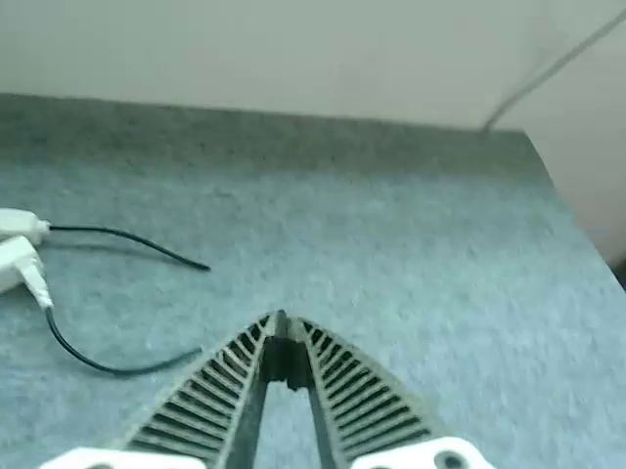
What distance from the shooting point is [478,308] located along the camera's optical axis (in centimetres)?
43.6

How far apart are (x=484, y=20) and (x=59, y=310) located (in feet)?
1.66

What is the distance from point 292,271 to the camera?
40.5cm

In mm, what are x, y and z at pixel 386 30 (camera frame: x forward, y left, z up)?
(484, -68, 223)

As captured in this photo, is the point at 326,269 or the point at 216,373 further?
the point at 326,269

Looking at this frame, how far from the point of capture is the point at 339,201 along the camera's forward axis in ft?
1.56

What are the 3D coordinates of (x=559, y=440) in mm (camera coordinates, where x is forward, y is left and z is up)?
(370, -197, -173)

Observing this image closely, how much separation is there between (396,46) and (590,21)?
0.24m

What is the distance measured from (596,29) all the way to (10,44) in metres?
0.64

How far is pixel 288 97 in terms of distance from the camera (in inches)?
20.79

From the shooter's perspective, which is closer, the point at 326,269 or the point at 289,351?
the point at 289,351

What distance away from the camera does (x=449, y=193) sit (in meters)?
0.54

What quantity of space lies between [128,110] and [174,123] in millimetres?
49

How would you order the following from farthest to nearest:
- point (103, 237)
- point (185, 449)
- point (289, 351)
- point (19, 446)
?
point (103, 237), point (19, 446), point (289, 351), point (185, 449)

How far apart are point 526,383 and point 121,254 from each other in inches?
14.55

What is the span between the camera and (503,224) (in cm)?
52.5

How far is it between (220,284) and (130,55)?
0.26 meters

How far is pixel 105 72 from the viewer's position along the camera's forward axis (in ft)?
1.50

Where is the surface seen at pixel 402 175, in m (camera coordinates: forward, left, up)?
(0.533, -0.094, 0.071)

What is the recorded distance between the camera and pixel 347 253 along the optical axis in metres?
0.43

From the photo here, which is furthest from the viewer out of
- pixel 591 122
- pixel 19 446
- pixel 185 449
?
pixel 591 122

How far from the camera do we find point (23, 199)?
0.38 metres

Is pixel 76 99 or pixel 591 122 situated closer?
pixel 76 99
